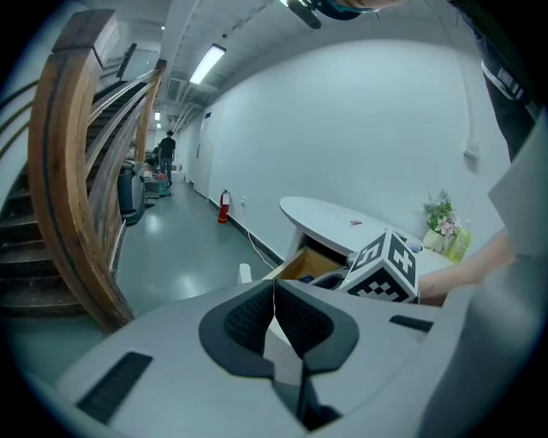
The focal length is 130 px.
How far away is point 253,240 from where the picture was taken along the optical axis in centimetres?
153.4

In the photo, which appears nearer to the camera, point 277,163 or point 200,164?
point 277,163

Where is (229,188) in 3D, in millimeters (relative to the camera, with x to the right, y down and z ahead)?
(-647, -409, 1861)

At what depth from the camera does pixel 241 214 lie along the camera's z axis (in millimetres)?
1683

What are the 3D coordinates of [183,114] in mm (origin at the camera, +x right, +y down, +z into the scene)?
(-3177, -3621, 3335)

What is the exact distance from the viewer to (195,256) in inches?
44.59

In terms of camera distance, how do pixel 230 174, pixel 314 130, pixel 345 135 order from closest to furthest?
pixel 345 135 < pixel 314 130 < pixel 230 174

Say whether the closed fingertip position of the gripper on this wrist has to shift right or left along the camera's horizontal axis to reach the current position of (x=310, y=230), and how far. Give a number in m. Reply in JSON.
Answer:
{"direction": "right", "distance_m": 0.071}

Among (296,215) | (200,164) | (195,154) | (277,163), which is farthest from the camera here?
(195,154)

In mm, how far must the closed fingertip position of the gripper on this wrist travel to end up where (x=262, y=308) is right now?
33

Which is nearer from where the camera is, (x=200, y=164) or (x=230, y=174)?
(x=230, y=174)

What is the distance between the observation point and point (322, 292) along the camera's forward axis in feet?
0.258

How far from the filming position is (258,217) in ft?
4.777

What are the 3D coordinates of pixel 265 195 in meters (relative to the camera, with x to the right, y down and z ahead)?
(-0.077, -0.213, 1.333)

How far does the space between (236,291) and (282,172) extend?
1.158m

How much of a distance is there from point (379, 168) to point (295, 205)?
2.086 feet

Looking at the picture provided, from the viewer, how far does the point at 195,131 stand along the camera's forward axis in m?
3.304

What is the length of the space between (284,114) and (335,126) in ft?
1.816

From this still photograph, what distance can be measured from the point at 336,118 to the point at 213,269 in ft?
5.147

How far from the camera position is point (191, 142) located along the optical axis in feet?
11.856

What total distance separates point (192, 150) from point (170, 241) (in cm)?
367.9

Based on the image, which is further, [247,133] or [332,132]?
[247,133]

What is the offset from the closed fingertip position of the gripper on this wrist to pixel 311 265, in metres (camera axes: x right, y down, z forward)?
(0.132, 0.131, 0.341)

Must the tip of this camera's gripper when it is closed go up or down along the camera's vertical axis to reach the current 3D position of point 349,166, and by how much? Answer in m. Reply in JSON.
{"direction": "up", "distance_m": 0.378}

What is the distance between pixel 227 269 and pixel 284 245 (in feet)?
1.906

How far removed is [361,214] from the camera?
64.7cm

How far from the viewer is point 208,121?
2.404 meters
